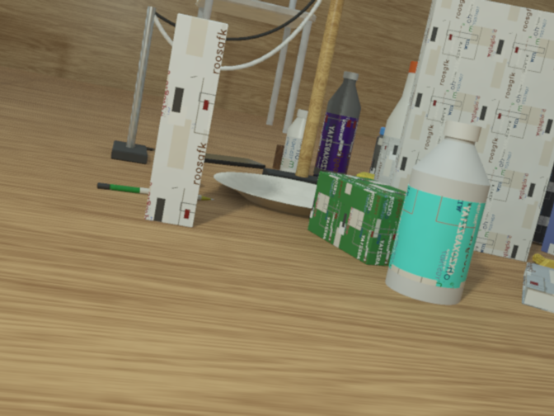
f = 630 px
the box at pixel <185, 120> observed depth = 59.9 centimetres
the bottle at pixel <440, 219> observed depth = 51.5 centimetres
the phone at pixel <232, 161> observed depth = 115.0 centimetres
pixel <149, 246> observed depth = 52.7 centimetres
